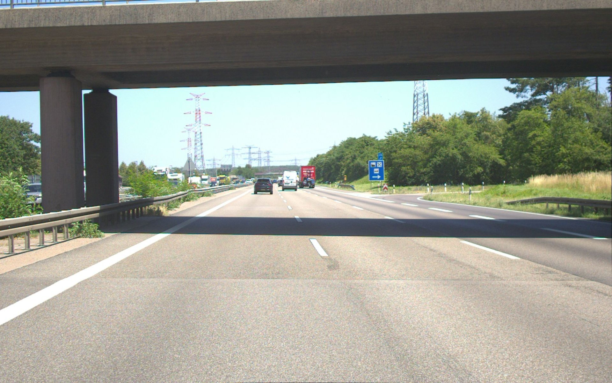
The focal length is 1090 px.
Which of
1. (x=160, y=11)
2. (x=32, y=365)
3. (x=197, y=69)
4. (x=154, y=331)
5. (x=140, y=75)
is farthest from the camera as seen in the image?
(x=140, y=75)

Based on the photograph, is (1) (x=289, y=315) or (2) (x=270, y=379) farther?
(1) (x=289, y=315)

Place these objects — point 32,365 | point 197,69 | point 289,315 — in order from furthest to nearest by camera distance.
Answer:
point 197,69, point 289,315, point 32,365

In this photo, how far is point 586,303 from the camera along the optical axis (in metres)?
14.0

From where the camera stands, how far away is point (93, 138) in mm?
32468

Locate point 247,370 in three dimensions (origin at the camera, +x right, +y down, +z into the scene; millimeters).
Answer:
(-448, 1439, 8685)

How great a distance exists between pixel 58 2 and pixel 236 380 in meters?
22.6

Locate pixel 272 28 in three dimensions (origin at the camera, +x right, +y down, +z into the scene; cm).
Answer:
(-86, -427, 2948)

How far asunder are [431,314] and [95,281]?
567 centimetres

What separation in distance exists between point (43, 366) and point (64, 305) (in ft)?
14.5

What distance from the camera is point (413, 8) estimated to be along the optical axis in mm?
27944

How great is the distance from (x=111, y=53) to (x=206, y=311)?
19.4 meters

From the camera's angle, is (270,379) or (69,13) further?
(69,13)

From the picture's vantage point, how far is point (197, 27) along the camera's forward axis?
29254 millimetres

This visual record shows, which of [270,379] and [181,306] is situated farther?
[181,306]

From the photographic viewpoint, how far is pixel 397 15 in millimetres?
28059

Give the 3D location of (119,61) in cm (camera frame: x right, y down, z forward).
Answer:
(-519, -353, 3073)

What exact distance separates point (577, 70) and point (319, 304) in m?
25.8

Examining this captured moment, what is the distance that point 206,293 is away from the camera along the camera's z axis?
14479 mm

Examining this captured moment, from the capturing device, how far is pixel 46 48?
101 ft

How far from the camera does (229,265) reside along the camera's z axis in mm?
19409

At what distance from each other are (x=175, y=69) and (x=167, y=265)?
1383 cm

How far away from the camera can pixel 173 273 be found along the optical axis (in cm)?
1765
